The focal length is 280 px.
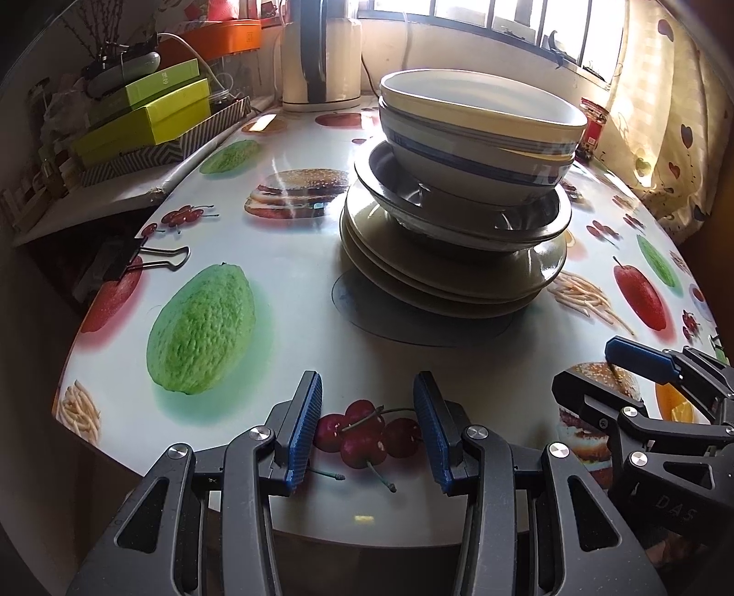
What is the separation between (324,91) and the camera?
35.9 cm

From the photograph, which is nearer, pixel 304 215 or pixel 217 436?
pixel 217 436

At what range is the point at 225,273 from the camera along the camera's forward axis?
0.169 m

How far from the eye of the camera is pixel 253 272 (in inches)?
6.71

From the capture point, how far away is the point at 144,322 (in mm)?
145

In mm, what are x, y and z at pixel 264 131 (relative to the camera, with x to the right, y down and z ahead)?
(-142, -250, 325)

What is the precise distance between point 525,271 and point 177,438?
0.662ft

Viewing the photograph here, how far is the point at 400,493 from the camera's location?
101 millimetres

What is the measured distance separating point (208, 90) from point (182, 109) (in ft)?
0.240

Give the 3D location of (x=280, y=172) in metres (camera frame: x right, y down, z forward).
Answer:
(-0.084, -0.133, 0.247)

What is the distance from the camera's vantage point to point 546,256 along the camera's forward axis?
14.0 cm

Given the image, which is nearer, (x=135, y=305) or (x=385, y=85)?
(x=385, y=85)

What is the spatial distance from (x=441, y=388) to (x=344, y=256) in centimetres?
10.1

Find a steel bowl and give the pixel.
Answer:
(458,215)

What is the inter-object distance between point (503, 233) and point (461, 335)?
6.3 centimetres

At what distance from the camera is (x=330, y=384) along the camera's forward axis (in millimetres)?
130

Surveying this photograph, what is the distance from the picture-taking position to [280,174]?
0.245 meters

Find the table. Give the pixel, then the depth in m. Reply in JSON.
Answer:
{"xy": [285, 357], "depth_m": 0.137}

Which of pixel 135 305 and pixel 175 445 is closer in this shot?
pixel 175 445
